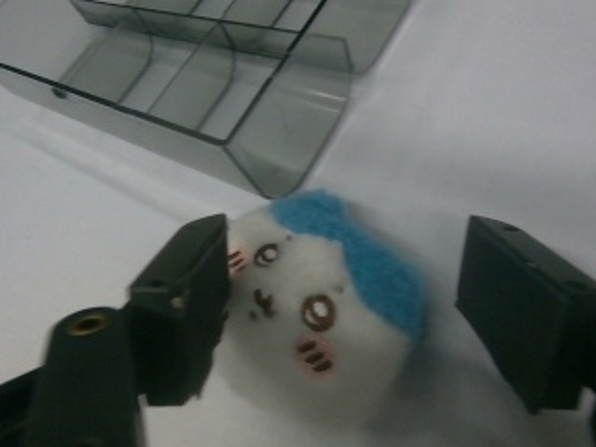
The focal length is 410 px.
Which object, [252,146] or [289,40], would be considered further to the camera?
[289,40]

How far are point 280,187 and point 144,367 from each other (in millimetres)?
86

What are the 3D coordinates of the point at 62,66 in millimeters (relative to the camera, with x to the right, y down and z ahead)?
(-136, -91, 235)

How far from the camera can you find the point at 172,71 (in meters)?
0.21

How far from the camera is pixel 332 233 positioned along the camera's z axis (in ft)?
0.35

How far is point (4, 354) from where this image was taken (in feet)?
0.53

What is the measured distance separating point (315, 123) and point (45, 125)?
0.550ft

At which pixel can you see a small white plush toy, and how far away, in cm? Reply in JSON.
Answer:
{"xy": [321, 308], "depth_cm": 9.5}

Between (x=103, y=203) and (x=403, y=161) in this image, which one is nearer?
(x=403, y=161)

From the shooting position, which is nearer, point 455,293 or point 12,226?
point 455,293

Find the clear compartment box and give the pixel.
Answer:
[192, 77]

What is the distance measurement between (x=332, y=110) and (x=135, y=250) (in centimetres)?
9.6

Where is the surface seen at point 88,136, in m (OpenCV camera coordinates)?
(-0.107, -0.044, 0.208)

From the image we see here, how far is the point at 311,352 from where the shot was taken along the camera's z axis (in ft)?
0.30

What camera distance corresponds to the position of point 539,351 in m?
0.07

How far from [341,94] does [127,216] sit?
10.3 cm

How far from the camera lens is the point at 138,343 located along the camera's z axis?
0.221 ft

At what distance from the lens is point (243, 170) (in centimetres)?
12.4

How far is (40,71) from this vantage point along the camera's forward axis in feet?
0.74
